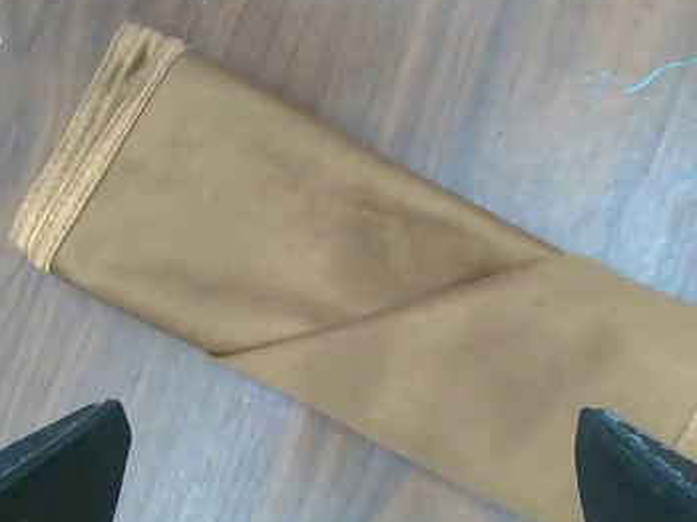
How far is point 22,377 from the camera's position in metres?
0.276

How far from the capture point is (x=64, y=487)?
12.1 cm

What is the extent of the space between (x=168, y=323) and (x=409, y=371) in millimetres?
81

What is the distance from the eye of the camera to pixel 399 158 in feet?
0.896

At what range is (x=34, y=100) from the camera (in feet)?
0.932

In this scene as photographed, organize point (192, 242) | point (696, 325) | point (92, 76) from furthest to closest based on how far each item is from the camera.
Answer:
point (92, 76) → point (192, 242) → point (696, 325)

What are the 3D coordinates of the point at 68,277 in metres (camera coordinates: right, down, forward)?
(-0.091, 0.006, 0.257)

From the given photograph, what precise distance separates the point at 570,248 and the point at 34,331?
7.47 inches

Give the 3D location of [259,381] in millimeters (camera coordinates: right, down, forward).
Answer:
(-31, 42, 271)

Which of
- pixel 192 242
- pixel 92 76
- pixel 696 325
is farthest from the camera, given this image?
pixel 92 76

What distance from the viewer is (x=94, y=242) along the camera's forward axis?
25.6cm

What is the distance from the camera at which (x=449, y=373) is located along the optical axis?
0.244m

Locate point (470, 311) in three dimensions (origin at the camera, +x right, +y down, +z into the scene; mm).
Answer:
(39, 16, 244)

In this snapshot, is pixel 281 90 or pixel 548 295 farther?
pixel 281 90

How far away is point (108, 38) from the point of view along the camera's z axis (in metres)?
0.284

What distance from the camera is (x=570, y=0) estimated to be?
0.896ft

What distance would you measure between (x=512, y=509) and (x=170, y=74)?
17.9cm

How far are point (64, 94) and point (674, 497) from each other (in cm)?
25.1

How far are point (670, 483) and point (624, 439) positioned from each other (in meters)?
0.020

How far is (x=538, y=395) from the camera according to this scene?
0.782ft

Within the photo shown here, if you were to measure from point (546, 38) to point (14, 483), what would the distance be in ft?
0.754

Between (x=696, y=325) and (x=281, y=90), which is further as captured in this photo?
(x=281, y=90)
